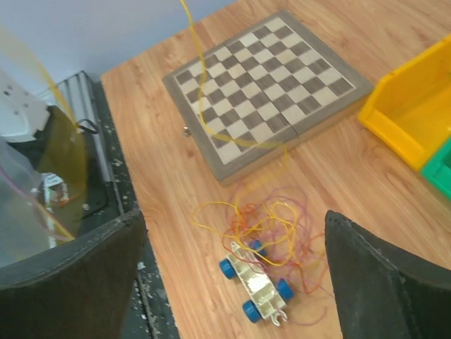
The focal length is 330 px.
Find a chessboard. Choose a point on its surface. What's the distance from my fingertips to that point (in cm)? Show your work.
Where the fingertips would meet: pixel (231, 220), depth ≈ 14.9 cm
Chessboard: pixel (282, 87), depth ≈ 55.8 cm
Forward = object depth − fingertip depth = 55.8 − 14.9 = 40.9 cm
Right of the fingertips ≈ 7.1 cm
Down from the fingertips ≈ -17.7 cm
Total distance = √(forward² + right² + down²) = √(40.9² + 7.1² + (-17.7)²) = 45.1 cm
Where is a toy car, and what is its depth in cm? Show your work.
Position in the image: (264, 307)
Opposite edges: (221, 260), (286, 316)
Apparent size = √((286 − 221)² + (316 − 260)²) = 86 px
Real size ≈ 10.7 cm
Distance from the camera = focal length × real size ÷ apparent size = 330 × 10.7 ÷ 86 = 41.1 cm
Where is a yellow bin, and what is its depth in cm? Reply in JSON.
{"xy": [438, 91], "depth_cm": 49.9}
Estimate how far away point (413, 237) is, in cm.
41.2
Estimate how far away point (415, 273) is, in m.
0.077
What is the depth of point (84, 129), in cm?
65.8
